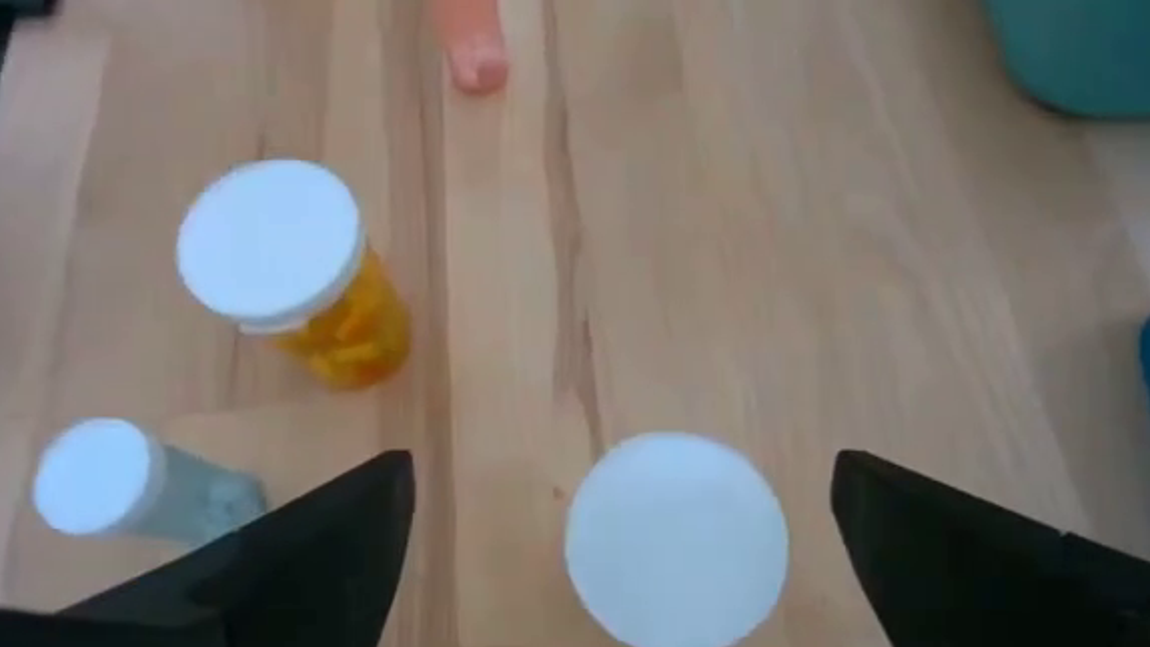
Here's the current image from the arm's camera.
Tap the bottle at 119,483 on its side nearest the white cap at 674,521. Does it scoot right or left as the camera sees it?
A: right
B: left
B
If something is placed just left of the bottle at 119,483 in the picture, is it on the side of the bottle at 119,483 that faces the white cap at 674,521?
A: yes
B: no
B
Facing the same way as the lens, would the teal bin at 1102,53 be off to your left or right?
A: left
B: right
B
